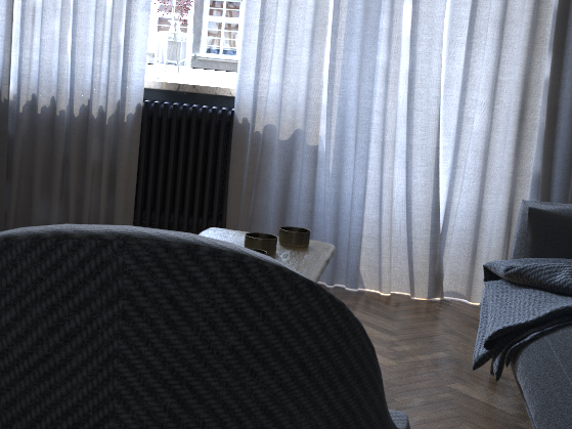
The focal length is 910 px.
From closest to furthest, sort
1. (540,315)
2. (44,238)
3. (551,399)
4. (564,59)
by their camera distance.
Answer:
1. (44,238)
2. (551,399)
3. (540,315)
4. (564,59)

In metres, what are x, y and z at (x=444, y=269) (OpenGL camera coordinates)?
(0.70, -0.24, -4.05)

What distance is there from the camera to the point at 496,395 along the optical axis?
2.87 m

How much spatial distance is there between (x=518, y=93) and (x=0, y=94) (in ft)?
7.81

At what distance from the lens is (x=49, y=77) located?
4.20 m

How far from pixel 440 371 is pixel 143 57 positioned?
203 centimetres

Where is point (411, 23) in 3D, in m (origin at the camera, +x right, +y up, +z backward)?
(0.54, 0.82, -3.90)

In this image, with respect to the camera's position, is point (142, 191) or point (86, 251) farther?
point (142, 191)

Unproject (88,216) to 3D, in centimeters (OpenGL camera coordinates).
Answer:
(-93, -1, -424)

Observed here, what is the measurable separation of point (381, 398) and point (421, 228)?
127 inches

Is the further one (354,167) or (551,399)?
(354,167)

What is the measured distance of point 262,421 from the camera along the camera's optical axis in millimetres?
706

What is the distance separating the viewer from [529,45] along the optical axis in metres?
3.91

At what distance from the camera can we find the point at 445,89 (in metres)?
3.97

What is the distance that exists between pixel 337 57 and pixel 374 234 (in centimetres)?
80

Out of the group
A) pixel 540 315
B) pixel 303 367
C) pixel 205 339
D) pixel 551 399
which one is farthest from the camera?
pixel 540 315

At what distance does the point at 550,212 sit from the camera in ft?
9.40

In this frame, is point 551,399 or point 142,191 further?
point 142,191

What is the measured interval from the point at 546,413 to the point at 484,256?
2229 mm

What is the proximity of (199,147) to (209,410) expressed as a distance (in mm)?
3550

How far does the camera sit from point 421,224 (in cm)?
400

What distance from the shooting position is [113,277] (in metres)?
0.62

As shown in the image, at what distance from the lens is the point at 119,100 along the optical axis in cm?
420
